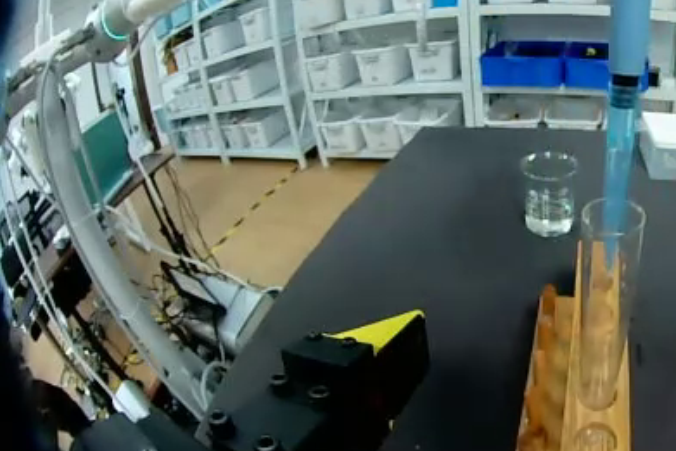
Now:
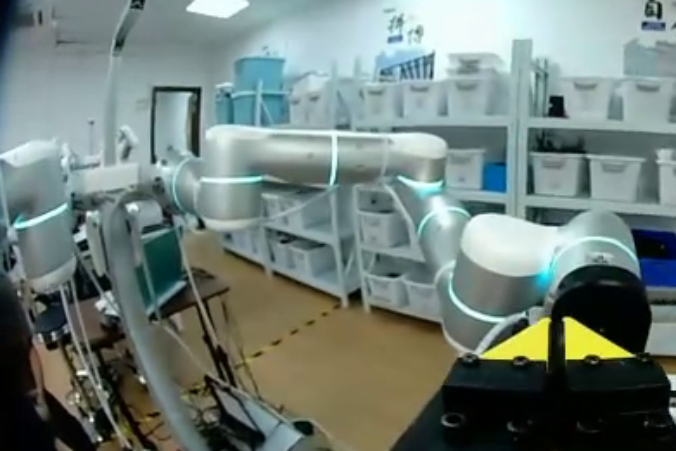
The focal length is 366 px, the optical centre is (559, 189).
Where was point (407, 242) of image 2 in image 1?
[357, 79]
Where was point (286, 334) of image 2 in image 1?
[247, 211]
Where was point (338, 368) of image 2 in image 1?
[301, 227]
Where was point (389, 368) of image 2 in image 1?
hidden
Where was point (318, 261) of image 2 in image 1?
[272, 130]
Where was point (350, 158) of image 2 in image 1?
out of view
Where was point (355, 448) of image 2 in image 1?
hidden
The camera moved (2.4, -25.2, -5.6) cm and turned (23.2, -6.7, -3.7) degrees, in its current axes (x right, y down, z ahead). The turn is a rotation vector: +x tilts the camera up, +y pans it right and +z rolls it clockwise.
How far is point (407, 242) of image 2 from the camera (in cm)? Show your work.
Match in image 1: (357, 79)
Lens distortion: too large to triangulate
Depth ≈ 232.5 cm
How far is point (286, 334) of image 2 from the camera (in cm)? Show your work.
Match in image 1: (247, 211)
Lens distortion: too large to triangulate
Depth ≈ 179.2 cm
